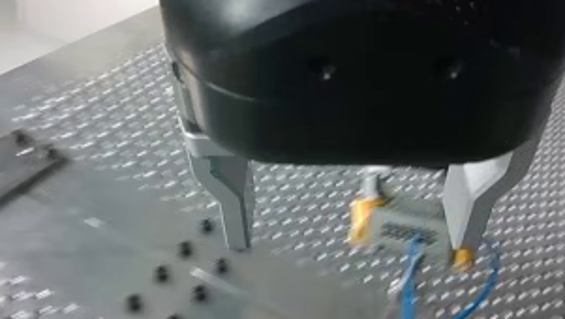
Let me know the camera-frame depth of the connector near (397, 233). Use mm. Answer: The camera is 291 mm from the connector near (397, 233).
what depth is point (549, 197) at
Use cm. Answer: Somewhere near 59.1 cm.
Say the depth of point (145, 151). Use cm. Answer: The camera is 50.4 cm from point (145, 151).
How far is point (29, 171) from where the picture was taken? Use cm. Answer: 44.4 cm from the camera.
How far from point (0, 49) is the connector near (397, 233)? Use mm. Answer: Looks like 1917 mm.
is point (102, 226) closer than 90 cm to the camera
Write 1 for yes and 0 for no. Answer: 1
